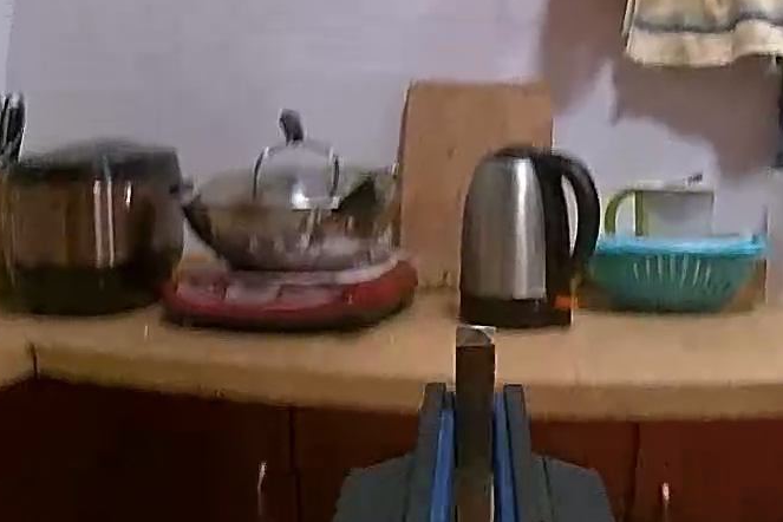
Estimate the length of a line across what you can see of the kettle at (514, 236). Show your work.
Actual size: about 17.7 cm
Opposite edges: (461, 233), (596, 243)
Size in the image = sqrt((596 - 461)^2 + (243 - 233)^2) = 135 px
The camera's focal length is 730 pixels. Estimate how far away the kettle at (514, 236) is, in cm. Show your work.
Distance = focal length * actual size / size in the image = 730 * 17.7 / 135 = 95.7 cm
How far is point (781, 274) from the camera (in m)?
1.031
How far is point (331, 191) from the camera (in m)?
0.887
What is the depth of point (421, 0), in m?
1.273
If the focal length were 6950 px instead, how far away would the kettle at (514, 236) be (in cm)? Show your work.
Distance = focal length * actual size / size in the image = 6950 * 17.7 / 135 = 911.2 cm
